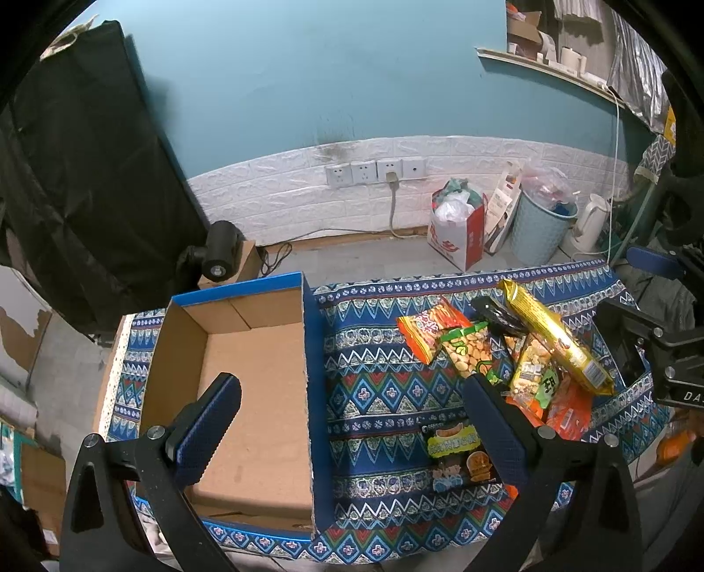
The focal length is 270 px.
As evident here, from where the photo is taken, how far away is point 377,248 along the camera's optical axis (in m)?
1.019

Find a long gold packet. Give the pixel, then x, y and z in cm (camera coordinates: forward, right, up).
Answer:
(559,339), at (25.0, 25.2, -5.2)

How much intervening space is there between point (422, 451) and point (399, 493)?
2.42 inches

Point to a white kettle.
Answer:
(590, 225)

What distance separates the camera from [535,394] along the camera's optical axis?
0.262 meters

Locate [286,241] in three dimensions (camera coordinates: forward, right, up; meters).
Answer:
(1.062, -0.259, 0.222)

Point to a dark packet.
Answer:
(462, 453)

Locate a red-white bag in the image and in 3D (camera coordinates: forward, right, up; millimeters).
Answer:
(458, 229), at (746, 324, 200)

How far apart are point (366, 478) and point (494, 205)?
3.062ft

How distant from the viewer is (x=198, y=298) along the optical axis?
0.358 metres

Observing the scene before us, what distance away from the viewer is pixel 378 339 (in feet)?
1.238

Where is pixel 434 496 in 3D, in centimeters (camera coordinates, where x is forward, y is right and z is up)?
(24.4, 9.9, -23.6)

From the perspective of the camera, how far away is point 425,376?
0.350 m

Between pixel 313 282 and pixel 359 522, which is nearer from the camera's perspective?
pixel 359 522

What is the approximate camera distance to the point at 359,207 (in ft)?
3.111

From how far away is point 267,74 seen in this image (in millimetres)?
543

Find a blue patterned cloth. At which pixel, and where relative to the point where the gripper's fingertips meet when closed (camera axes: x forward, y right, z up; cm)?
(374,396), offset (19.5, 3.1, -9.2)

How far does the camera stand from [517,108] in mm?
601

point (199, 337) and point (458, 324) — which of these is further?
point (199, 337)

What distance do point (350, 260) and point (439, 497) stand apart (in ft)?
2.809

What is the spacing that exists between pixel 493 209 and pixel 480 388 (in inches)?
37.47

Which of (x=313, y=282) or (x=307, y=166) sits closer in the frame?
(x=307, y=166)

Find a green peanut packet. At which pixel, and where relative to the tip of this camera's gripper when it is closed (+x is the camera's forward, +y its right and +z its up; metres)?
(471,352), offset (0.179, 0.152, -0.036)
